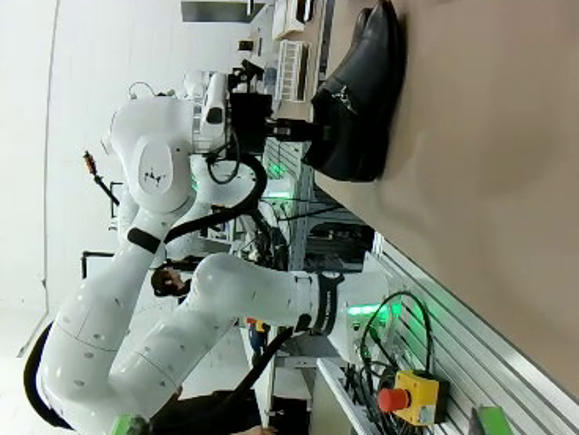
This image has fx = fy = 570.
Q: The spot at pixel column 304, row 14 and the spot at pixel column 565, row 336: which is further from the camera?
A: The spot at pixel column 304, row 14.
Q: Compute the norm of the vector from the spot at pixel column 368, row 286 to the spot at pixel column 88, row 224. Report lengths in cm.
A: 430.8cm.
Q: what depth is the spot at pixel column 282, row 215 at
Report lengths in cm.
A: 219.4cm.
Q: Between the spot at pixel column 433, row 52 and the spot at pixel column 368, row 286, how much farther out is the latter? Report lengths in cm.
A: 41.9cm.
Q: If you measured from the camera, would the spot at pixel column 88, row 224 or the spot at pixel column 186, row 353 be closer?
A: The spot at pixel column 186, row 353.
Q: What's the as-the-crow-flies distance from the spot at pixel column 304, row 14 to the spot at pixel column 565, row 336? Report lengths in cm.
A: 211.5cm.
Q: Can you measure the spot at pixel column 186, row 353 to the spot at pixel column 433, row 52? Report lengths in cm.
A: 65.0cm.
